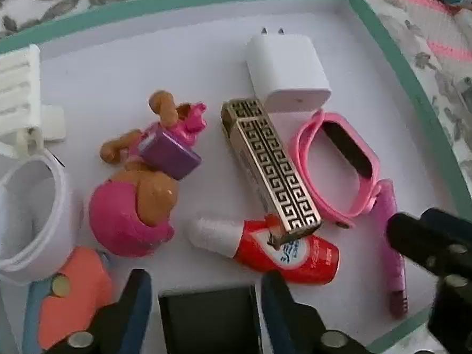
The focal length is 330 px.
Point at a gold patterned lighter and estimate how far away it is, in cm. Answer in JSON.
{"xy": [250, 134], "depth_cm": 16.1}
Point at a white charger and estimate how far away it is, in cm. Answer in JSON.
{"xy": [285, 71], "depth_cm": 17.1}
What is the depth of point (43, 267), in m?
0.126
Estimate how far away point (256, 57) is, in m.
0.179
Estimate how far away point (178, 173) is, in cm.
15.2
